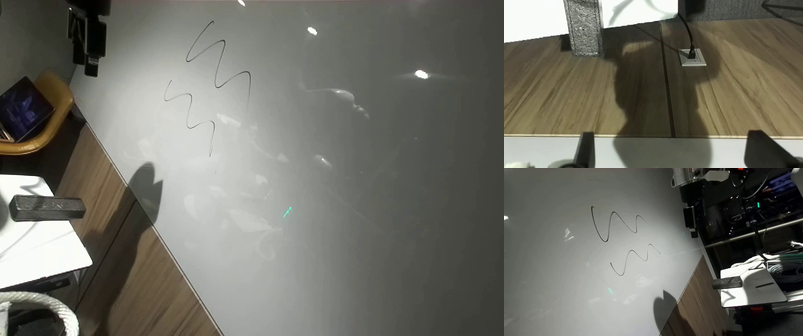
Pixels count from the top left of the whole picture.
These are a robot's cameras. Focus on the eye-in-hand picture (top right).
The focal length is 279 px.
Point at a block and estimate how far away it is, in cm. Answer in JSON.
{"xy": [584, 18], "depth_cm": 39.5}
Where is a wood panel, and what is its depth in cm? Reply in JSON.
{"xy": [530, 89], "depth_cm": 89.0}
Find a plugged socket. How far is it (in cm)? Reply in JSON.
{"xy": [693, 61], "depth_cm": 98.7}
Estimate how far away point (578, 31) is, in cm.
40.6
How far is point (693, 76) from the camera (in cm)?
89.8
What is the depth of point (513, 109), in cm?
79.7
